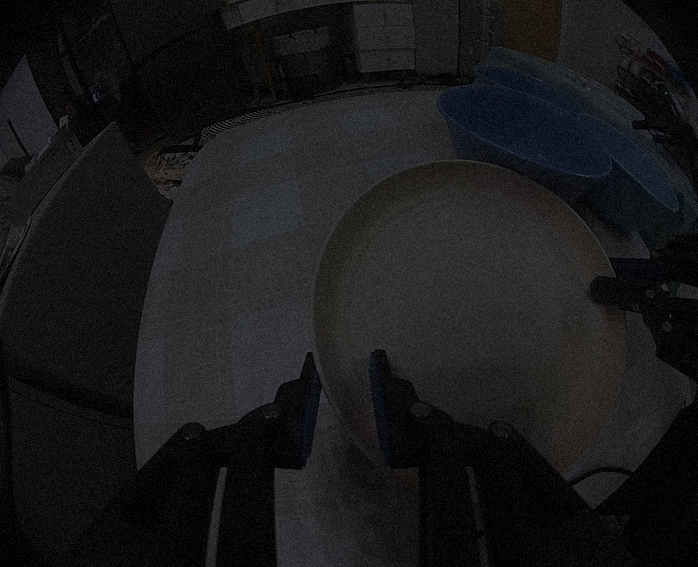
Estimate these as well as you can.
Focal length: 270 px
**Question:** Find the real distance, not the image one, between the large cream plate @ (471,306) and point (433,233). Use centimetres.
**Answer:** 5.1 cm

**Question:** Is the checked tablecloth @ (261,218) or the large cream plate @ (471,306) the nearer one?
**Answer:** the large cream plate

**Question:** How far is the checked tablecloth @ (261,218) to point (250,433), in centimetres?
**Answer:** 22.1 cm

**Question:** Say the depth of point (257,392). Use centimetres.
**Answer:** 16.6 cm

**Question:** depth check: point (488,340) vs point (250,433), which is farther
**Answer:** point (488,340)

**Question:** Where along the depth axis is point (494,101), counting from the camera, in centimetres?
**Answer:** 20.3 cm

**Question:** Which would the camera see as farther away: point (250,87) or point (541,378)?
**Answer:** point (250,87)

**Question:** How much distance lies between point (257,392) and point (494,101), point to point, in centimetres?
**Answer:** 35.3 cm

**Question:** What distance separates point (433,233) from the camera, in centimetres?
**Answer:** 16.2 cm

